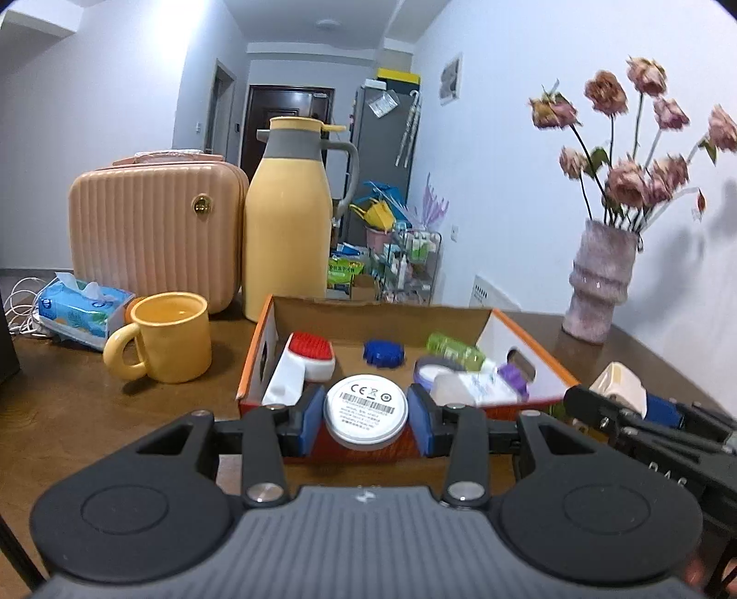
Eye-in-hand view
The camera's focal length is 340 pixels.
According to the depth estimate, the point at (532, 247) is 118.7 centimetres from the camera.
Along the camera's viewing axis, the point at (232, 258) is 47.8 centimetres out.
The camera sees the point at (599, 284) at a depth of 55.4 centimetres.
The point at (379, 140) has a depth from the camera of 278.1 centimetres.
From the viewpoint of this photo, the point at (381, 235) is 263.2 centimetres away.
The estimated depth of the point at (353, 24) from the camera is 283.3 centimetres.
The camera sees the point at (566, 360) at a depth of 52.2 centimetres.
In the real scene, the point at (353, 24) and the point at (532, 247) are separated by 340.1 centimetres, point to point.
